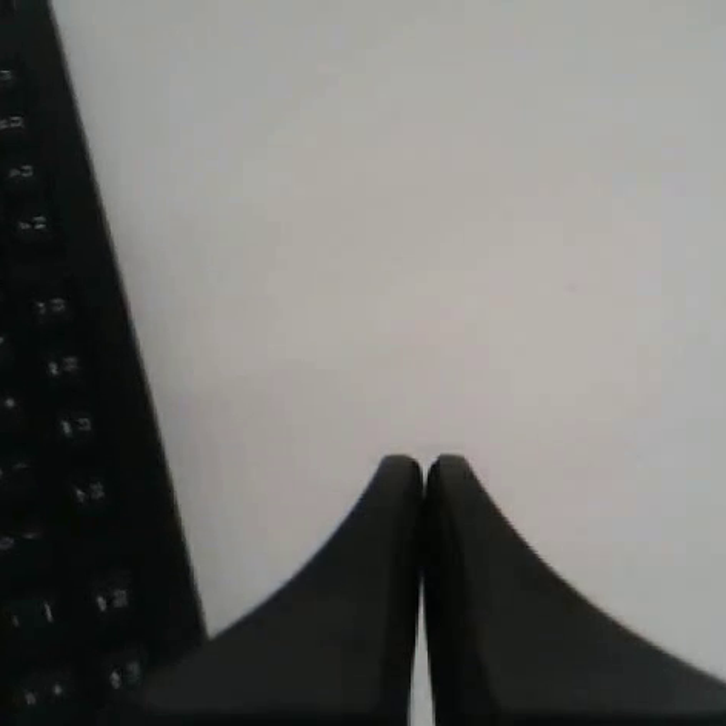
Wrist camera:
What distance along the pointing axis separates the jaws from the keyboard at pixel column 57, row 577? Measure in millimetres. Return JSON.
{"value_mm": 65}
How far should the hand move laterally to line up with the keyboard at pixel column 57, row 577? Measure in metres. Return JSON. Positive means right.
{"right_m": -0.093}
